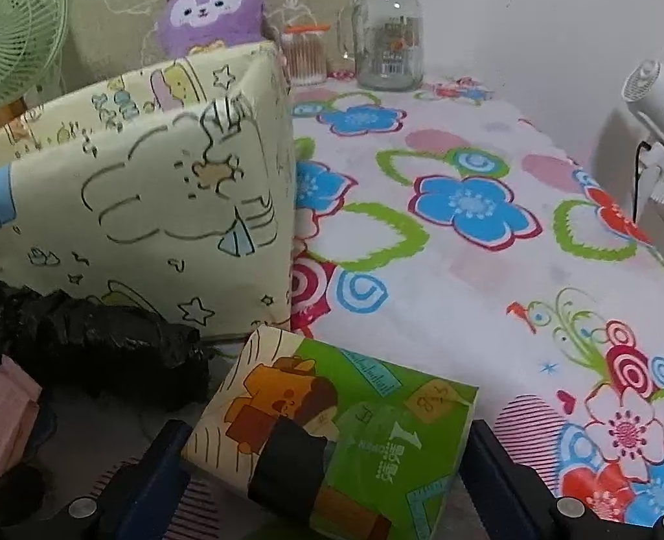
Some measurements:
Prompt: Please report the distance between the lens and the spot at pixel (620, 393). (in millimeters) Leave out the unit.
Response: 126

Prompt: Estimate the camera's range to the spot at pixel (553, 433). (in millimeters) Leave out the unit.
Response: 119

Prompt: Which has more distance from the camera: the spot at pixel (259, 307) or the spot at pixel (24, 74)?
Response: spot at pixel (24, 74)

